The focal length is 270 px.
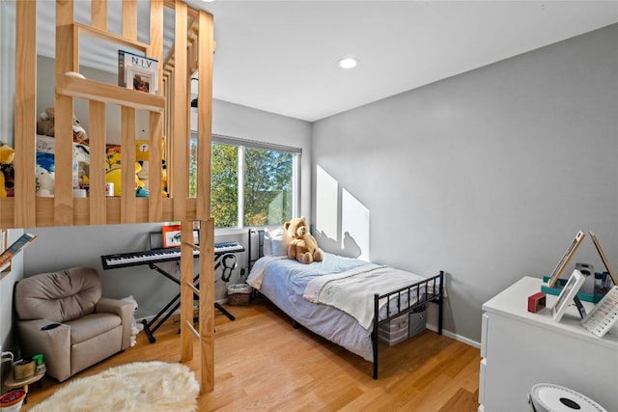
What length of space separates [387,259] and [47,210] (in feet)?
9.85

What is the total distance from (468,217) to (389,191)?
91cm

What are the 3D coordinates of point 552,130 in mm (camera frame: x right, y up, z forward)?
(1875, 579, 2113)

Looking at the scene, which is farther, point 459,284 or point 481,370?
point 459,284

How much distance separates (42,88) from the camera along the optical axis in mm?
2449

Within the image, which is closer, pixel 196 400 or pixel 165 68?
pixel 196 400

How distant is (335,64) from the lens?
244cm

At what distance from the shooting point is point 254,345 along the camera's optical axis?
8.37 ft

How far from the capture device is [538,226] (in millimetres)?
2189

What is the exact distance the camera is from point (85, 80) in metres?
1.34

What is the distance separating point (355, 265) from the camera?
3.24 m

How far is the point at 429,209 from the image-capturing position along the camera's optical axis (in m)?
2.87

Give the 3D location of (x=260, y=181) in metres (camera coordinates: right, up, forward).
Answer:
(-0.70, 0.34, 3.92)

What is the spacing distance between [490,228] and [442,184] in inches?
23.0

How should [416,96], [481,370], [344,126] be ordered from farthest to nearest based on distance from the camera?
1. [344,126]
2. [416,96]
3. [481,370]

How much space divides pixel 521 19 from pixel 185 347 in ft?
11.4

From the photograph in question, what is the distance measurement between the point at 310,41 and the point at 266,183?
2215 millimetres

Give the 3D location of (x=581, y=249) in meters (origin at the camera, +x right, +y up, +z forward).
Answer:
(1.98, -0.32, 1.99)

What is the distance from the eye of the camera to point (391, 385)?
2035 millimetres

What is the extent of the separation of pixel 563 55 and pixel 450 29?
3.04ft

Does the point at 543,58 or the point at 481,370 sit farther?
the point at 543,58

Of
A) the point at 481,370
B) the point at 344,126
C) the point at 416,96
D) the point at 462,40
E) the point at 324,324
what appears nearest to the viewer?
the point at 481,370

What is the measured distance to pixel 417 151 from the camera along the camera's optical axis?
2.97m
